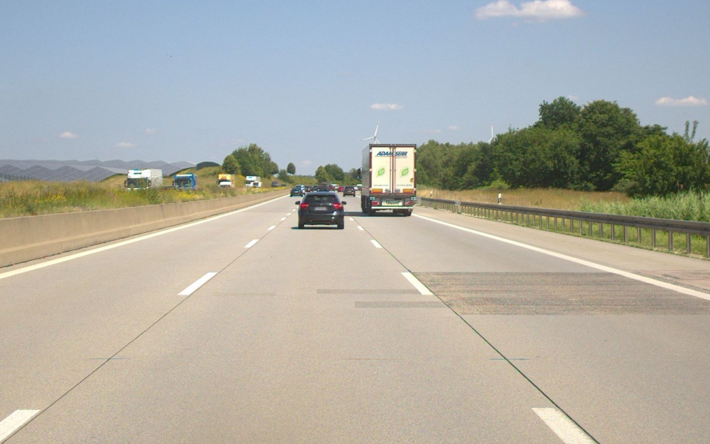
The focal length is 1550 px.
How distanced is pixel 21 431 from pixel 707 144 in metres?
72.8

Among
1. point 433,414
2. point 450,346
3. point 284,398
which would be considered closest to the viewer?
point 433,414

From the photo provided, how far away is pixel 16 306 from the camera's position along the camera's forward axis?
64.5ft

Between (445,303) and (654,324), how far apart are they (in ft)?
12.1

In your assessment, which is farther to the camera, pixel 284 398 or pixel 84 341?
pixel 84 341

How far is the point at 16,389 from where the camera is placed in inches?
461

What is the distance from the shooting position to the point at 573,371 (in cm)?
1307

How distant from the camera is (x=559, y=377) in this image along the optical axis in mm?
12789

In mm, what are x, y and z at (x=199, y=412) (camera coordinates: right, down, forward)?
(-1055, 1285, 10524)

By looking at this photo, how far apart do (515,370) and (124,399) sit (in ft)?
11.9

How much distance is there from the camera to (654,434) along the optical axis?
972 cm

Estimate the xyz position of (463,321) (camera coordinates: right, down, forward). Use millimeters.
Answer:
(1258, 1143, 18019)

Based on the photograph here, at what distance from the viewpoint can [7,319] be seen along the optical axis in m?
18.0

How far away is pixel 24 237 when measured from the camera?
31.3 meters

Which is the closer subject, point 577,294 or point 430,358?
point 430,358

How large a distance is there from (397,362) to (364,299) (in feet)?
24.3

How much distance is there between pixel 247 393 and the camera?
11.6 m

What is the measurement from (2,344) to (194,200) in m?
54.8

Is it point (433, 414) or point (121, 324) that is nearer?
point (433, 414)

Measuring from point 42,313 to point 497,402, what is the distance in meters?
8.77

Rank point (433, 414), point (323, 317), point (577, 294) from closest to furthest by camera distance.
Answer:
point (433, 414), point (323, 317), point (577, 294)

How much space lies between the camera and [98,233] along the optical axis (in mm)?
40626

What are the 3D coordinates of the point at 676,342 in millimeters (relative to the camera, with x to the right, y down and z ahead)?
(3266, 1213, 15787)
